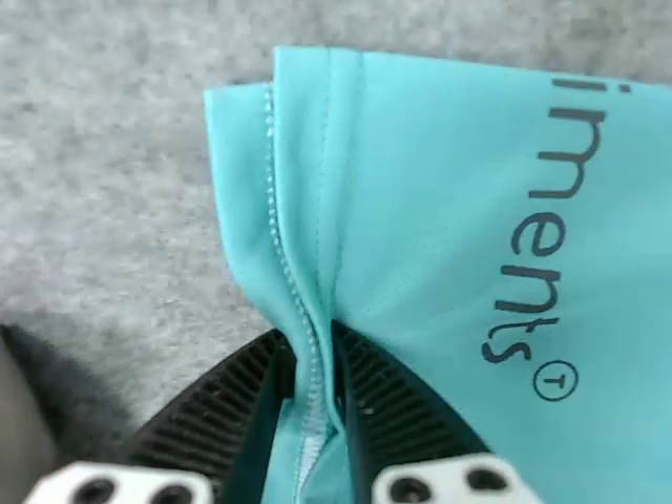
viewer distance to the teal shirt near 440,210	0.108m
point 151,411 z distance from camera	0.128m
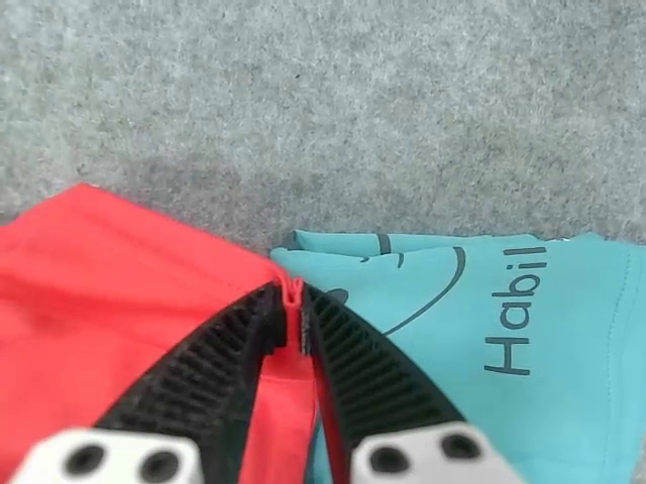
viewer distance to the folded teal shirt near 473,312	0.191m
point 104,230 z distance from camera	0.163m
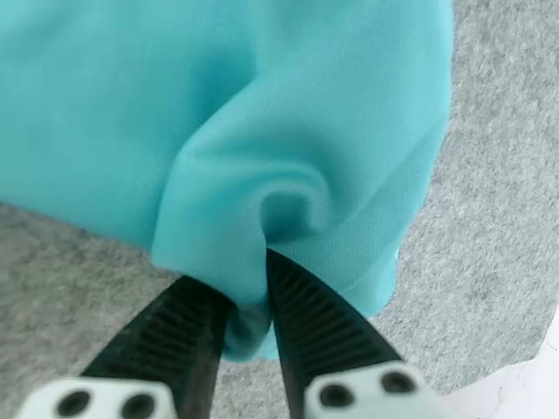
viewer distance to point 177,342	0.091m
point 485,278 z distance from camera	0.238m
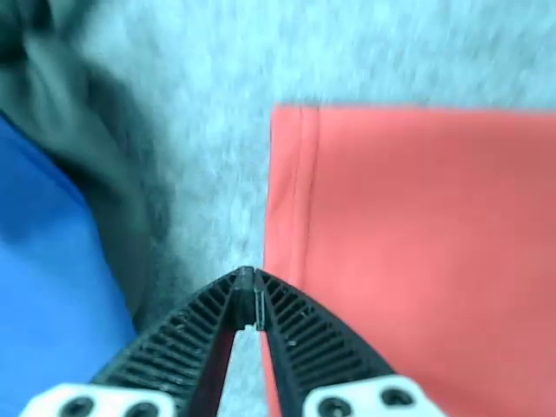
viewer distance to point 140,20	0.157m
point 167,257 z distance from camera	0.175m
